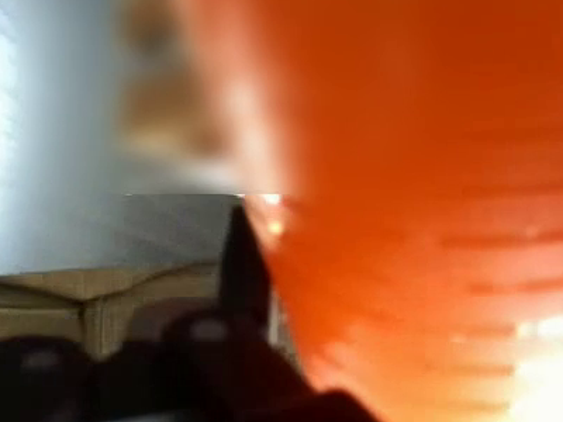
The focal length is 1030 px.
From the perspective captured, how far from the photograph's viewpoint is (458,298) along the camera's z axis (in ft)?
0.382

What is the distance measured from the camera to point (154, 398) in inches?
4.64

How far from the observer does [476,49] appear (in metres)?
0.094

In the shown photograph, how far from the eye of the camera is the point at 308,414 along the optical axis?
0.326 ft

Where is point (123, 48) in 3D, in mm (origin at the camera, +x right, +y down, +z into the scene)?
(-44, -46, 286)

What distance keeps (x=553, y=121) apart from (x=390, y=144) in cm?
1.6

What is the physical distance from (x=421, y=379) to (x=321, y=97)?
42 millimetres

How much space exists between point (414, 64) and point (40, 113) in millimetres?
251

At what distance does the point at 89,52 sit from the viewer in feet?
0.951

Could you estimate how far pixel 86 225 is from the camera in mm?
457

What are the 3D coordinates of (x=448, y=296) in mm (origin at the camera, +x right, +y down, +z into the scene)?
(19, 9, 117)

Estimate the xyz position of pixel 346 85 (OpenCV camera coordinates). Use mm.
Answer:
(6, -12, 101)

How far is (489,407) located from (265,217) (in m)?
0.036

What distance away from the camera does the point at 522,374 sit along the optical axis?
124mm

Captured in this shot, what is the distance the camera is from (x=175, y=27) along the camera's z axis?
22.5 cm

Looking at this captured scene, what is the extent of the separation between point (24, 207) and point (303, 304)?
1.051 ft

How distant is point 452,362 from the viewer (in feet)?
0.407
